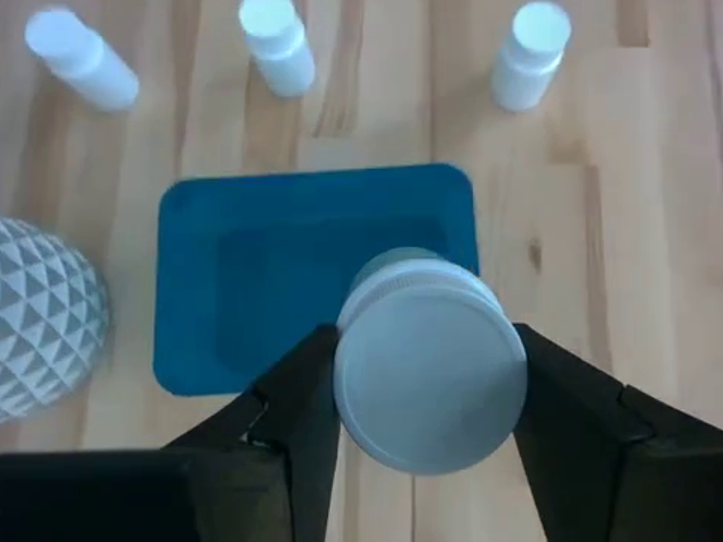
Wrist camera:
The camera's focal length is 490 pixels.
[request] Next: the pill bottle @ x=431, y=366 or the spot at pixel x=305, y=140, which is closer to the camera?
[reply] pill bottle @ x=431, y=366
[request] How far does the spot at pixel x=190, y=402 lie from the point of view of this shot? Use cm.
[reply] 33.9
[request] Distance between the teal basket @ x=283, y=240 and the spot at pixel x=597, y=91 please
Use cm.
[reply] 25.8
[request] The spot at pixel x=42, y=157 is how far from the camera? Use cm.
[reply] 38.1
[request] Give me the range from the camera to the teal basket @ x=283, y=240. Use cm.
[reply] 35.4
[request] please estimate depth for the spot at pixel x=451, y=500
Use cm.
[reply] 31.4
[request] Along the viewing direction, how far away is the spot at pixel x=520, y=241? Use cm.
[reply] 34.1
[request] Range to the spot at pixel x=573, y=190? Use cm.
[reply] 34.4
